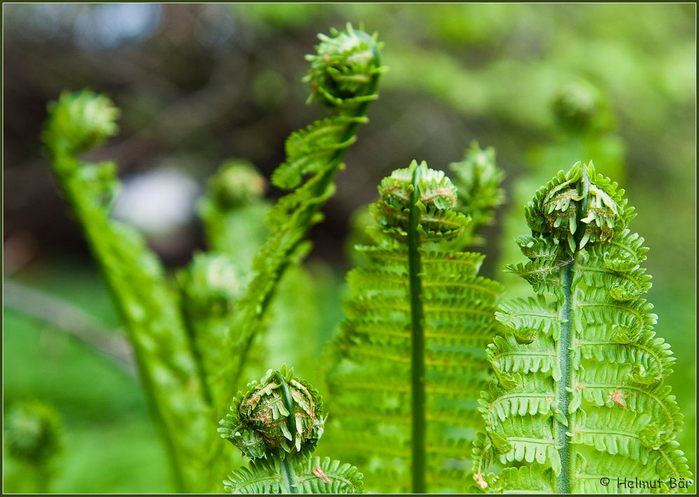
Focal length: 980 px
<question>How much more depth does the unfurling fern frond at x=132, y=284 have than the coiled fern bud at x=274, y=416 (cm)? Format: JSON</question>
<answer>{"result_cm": 19.4}</answer>
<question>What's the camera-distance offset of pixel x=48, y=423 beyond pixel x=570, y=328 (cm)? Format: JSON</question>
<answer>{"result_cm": 19.5}</answer>
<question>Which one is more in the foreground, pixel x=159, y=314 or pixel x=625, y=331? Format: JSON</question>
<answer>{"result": "pixel x=625, y=331"}</answer>
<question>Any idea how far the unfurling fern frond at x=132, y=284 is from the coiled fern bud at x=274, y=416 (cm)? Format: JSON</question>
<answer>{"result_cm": 21.6}</answer>
